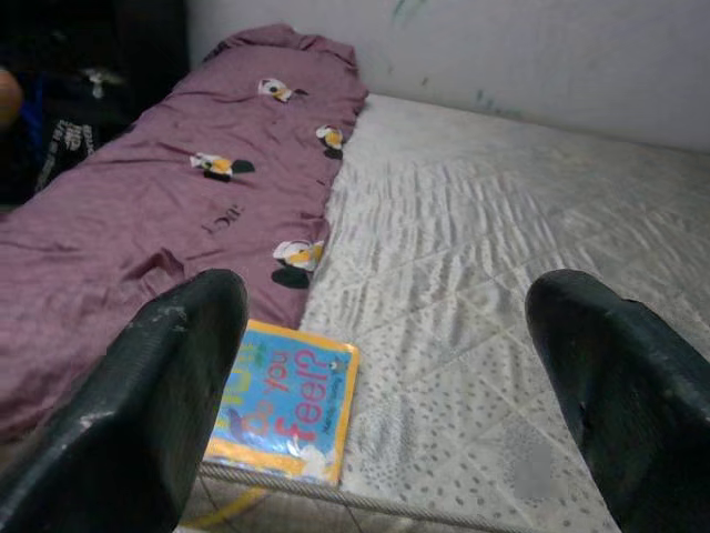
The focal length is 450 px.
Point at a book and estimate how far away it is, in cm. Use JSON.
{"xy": [286, 399], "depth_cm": 49.1}
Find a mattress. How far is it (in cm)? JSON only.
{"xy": [455, 205], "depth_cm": 93.2}
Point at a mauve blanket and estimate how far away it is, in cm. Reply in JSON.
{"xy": [217, 180], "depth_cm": 85.6}
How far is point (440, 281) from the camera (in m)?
0.723
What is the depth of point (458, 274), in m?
0.743
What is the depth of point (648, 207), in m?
1.081
